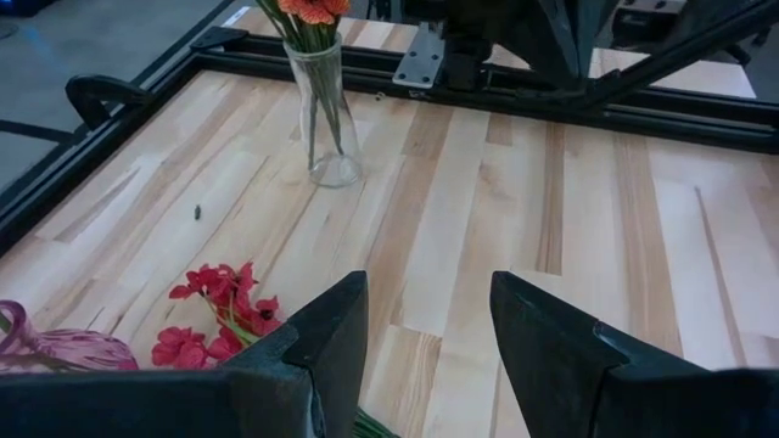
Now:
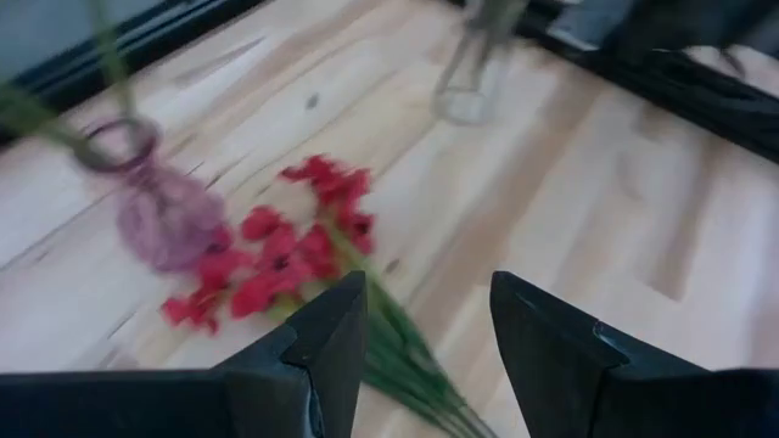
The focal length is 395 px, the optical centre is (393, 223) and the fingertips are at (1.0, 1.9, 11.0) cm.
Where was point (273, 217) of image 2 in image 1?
[183, 333]
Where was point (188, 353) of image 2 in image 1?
out of view
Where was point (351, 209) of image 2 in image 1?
[247, 302]
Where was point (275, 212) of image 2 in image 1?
[184, 328]
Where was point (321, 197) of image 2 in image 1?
[217, 302]
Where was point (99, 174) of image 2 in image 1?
out of view
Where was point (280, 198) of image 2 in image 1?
[185, 315]
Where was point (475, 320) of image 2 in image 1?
[391, 362]
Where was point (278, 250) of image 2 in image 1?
[186, 365]
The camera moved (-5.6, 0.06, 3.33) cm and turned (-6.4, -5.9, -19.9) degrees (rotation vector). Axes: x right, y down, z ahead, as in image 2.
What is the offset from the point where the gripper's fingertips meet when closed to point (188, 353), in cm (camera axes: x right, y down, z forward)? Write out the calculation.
Same point in image 1: out of view, so can't triangulate
Depth ≈ 24.6 cm
Right of the camera ≈ -12.9 cm
Down from the camera ≈ 8.2 cm
From the fingertips = (right, down, depth) - fingertips = (-12.9, 8.2, 24.6) - (1.0, 1.9, 11.0) = (-13.9, 6.3, 13.6) cm
Between the fingers? no
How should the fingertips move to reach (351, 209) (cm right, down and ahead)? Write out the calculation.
Same point in image 1: (247, 302)
Lens distortion: small
Corrected for the turn = (247, 302) rotated by (6.4, 5.9, 19.9) degrees = (282, 211)
Disparity in x = 282 - 351 = -69 px
Pixels from centre = 282 - 393 = -111 px
Depth = (focal length × move right - pixels from centre × move ahead) / disparity = (395 × (-5.6) - (-111) × 3.33) / (-69) = (-2212 - (-369.63)) / (-69) = -1842.37 / (-69) = 26.7 cm
Right of the camera = (x - centre x) × depth / focal length = (351 - 393) × 26.7 / 395 = -2.8 cm
Down from the camera = (y - centre y) × depth / focal length = (209 - 223) × 26.7 / 395 = -0.9 cm
From the fingertips = (right, down, depth) - fingertips = (-2.8, -0.9, 26.7) - (1.0, 1.9, 11.0) = (-3.8, -2.8, 15.7) cm
Between the fingers? no
